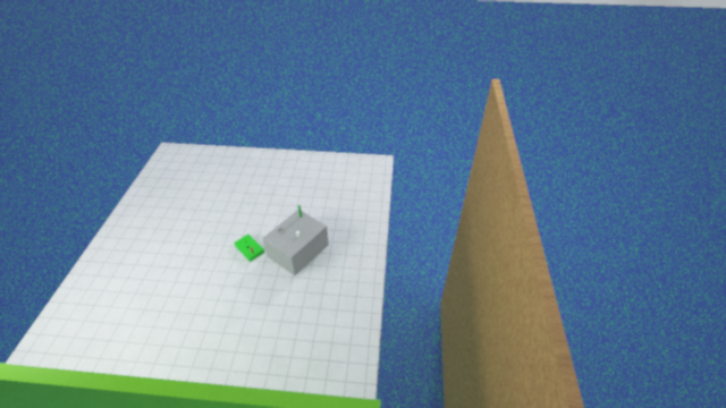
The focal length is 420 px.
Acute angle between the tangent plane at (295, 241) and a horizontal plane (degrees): 1
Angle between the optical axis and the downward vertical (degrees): 45
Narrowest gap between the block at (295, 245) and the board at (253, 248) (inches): 0.6
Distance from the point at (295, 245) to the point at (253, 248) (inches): 5.7
